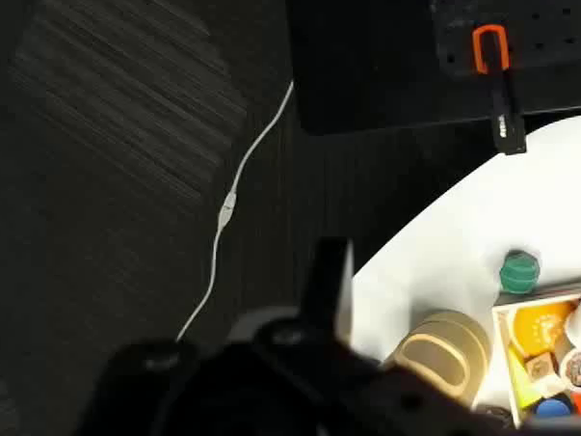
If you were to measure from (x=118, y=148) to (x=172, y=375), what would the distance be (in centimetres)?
161.1

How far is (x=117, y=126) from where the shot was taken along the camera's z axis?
5.463 ft

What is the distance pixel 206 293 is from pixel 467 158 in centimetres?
65.2

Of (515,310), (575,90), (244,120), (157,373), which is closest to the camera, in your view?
(157,373)

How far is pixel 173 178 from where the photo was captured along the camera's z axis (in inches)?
63.96

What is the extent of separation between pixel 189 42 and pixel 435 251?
40.04 inches

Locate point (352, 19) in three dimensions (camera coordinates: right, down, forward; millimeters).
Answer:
(54, -174, 612)

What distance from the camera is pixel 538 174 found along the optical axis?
2.238ft

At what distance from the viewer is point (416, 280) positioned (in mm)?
738

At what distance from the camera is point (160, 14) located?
1.598m

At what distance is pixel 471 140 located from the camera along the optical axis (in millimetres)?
1361

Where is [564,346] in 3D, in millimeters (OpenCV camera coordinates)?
(267, 127, 666)

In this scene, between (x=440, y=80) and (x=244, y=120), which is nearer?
(x=440, y=80)

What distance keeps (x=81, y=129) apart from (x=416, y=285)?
3.826ft

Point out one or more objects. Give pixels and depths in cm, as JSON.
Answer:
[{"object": "small wooden box", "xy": [566, 291], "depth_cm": 66.0}, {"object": "green block", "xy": [519, 272], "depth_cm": 67.3}]

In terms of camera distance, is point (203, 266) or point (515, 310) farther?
point (203, 266)

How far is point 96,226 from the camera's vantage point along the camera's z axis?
1.708 meters

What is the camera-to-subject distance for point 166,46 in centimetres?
160.1
